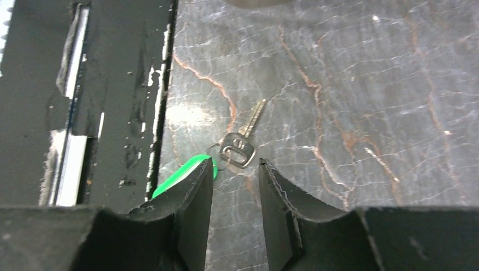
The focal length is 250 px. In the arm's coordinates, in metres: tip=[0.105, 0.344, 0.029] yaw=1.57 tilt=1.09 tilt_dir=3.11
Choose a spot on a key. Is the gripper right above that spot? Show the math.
Key: pixel (239, 144)
Where the gripper would land: (233, 166)
Offset right in the picture ≈ 0.004 m
Offset up in the picture ≈ 0.016 m
Picture right, in the arm's axes = (cos(yaw), sin(yaw)) = (cos(1.57), sin(1.57)) = (0.001, 1.000)
Picture up, in the arm's axes = (-sin(yaw), cos(yaw)) = (-1.000, 0.001)
Move = offset right · picture right + offset up · picture up = 0.004 · (0.001, 1.000) + 0.016 · (-1.000, 0.001) = (-0.016, 0.004) m
Target = tip + move = (0.105, 0.344) + (-0.016, 0.004) = (0.089, 0.348) m
Distance to move = √((-0.016)² + 0.004²) = 0.016 m
Lined up (within 0.02 m)? 0.016 < 0.02, so yes
